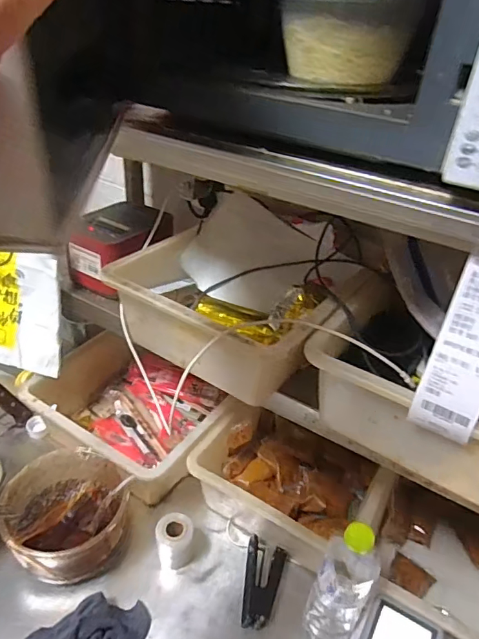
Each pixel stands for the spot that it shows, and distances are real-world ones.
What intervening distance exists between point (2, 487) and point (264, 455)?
41.2 centimetres

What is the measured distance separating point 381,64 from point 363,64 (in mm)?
20

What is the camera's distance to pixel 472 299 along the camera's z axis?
1.328ft

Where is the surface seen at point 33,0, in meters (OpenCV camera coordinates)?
(-0.073, -0.113, 0.165)

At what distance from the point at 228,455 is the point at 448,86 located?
0.637 metres

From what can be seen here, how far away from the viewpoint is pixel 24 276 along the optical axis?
0.758 meters

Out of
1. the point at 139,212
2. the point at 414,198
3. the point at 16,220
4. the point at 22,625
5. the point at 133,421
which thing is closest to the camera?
the point at 16,220

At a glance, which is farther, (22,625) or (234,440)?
(234,440)

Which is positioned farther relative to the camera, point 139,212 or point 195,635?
point 139,212

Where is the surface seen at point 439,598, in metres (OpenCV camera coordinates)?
(0.302, 0.420, 0.704)

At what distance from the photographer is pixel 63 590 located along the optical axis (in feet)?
2.165

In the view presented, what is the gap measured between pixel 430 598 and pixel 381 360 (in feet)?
1.405

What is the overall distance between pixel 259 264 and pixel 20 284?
1.297ft

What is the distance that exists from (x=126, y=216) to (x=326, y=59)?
399mm

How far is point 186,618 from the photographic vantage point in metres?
0.640

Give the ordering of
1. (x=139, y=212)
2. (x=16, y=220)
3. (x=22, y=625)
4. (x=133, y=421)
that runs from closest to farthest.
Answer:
1. (x=16, y=220)
2. (x=22, y=625)
3. (x=139, y=212)
4. (x=133, y=421)

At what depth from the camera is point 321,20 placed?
0.466 m

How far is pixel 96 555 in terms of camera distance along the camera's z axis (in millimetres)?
658

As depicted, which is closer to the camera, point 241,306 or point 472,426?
point 472,426

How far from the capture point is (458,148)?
33.9cm

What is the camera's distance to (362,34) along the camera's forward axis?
461mm

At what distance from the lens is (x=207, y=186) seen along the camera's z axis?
836mm

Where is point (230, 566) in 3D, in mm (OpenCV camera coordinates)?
(-14, 374, 707)
